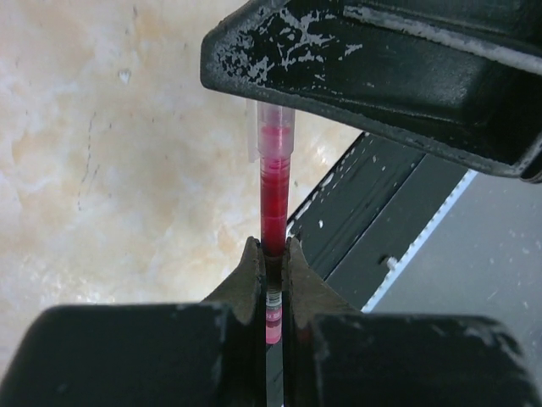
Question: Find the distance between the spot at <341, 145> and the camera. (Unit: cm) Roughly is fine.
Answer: 29

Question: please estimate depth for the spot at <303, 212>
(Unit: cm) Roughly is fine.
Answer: 29

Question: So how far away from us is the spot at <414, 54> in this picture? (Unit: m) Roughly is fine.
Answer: 0.08

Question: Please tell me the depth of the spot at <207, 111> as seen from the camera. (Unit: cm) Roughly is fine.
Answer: 25

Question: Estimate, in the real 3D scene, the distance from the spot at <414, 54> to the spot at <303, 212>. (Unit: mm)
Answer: 217

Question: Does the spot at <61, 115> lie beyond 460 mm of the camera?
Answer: No

